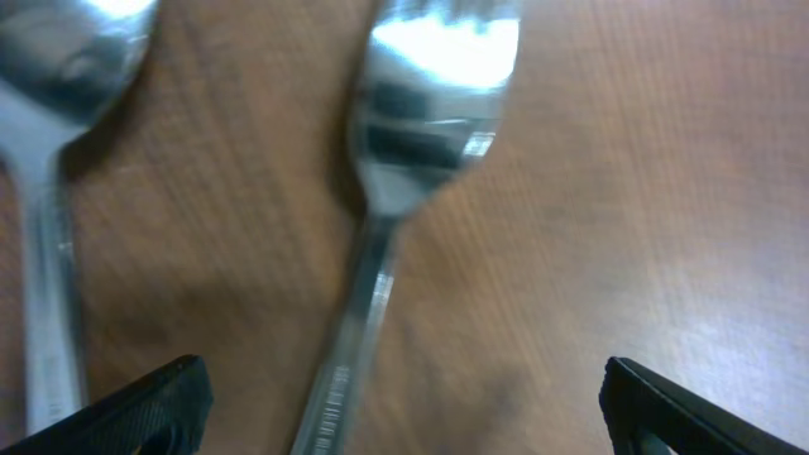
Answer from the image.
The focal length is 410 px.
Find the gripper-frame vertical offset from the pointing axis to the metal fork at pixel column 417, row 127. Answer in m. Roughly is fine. Up by 0.05 m.
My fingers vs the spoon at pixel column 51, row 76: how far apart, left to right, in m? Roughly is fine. Left by 0.06 m.
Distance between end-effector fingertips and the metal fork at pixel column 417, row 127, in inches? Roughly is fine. 2 in.
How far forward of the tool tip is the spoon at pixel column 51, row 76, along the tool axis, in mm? 5 mm.
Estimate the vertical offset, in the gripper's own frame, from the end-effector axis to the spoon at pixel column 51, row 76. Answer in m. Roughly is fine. Up by 0.07 m.
